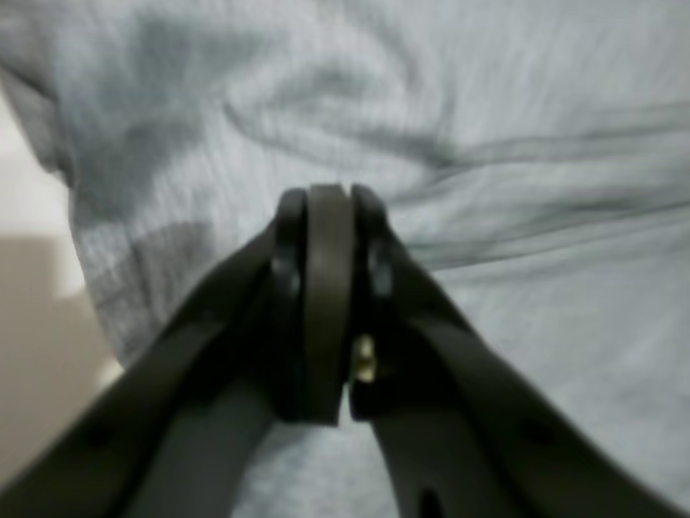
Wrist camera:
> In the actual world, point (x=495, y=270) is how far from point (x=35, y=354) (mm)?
190 mm
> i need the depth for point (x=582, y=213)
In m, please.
0.261 m
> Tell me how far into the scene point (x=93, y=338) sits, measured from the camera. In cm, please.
19.6 cm
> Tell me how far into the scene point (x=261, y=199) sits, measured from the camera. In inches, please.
8.3 in
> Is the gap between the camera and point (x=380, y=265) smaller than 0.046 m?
no
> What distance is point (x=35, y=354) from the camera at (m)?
0.190 m
